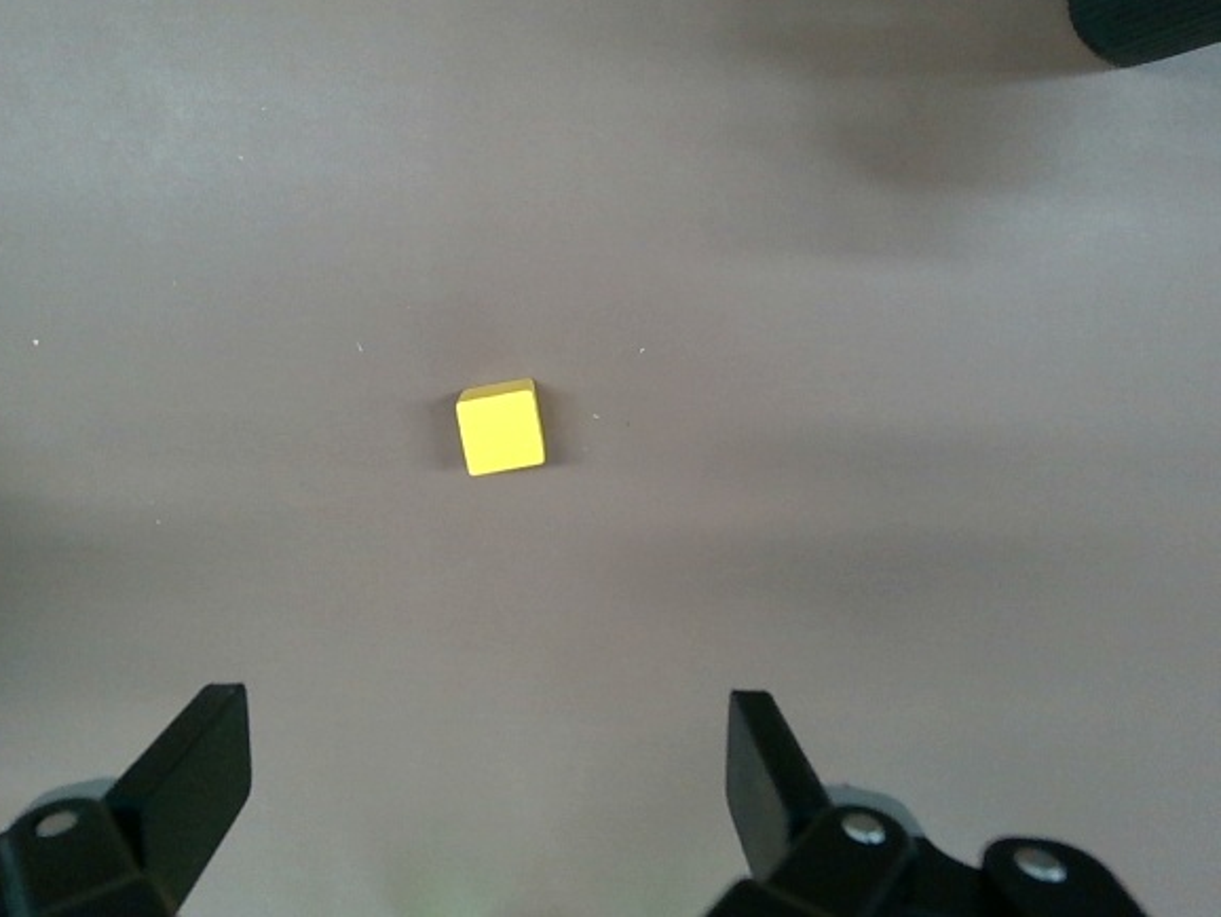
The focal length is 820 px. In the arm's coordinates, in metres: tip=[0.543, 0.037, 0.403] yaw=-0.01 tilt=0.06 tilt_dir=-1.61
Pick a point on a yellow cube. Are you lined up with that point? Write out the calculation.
Yellow cube: at (499, 415)
Spot straight below the gripper: (528, 408)
Error right in the image ≈ -0.018 m
Error up in the image ≈ -0.004 m
Image right, in the arm's axes = (cos(yaw), sin(yaw)) = (cos(-0.01), sin(-0.01)) = (1.000, -0.010)
Image up, in the arm's axes = (-sin(yaw), cos(yaw)) = (0.010, 1.000)
Move = error right × image right + error up × image up = -0.018 × (1.000, -0.010) + (-0.004) × (0.010, 1.000) = (-0.018, -0.004) m
Goal = tip + move = (0.543, 0.037) + (-0.018, -0.004) = (0.525, 0.033) m
Distance to move = √((-0.018)² + (-0.004)²) = 0.018 m
Lined up (within 0.02 m)? 0.018 < 0.02, so yes
